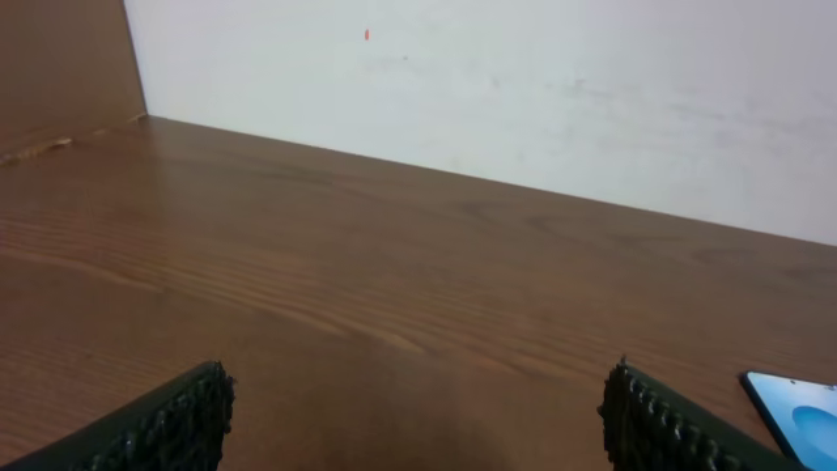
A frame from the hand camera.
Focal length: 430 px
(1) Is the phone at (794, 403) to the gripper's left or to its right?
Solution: Right
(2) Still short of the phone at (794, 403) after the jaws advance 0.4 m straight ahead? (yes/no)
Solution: No
